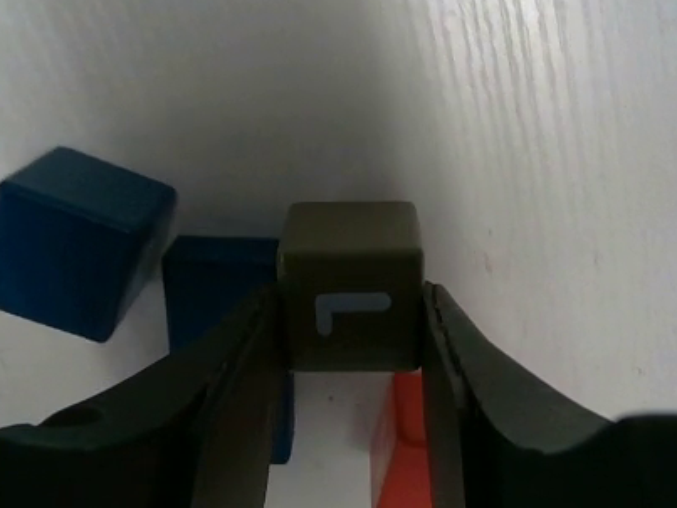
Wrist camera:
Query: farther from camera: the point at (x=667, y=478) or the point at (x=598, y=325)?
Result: point at (x=598, y=325)
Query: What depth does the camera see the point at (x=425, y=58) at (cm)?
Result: 14.8
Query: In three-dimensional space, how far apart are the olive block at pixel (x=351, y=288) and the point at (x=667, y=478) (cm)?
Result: 10.3
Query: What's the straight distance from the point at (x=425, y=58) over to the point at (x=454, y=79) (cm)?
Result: 0.8
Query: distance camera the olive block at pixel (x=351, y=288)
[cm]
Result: 13.4
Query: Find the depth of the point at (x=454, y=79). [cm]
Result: 15.0
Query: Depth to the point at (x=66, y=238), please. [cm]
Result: 13.9
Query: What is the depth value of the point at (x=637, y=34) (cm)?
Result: 14.4
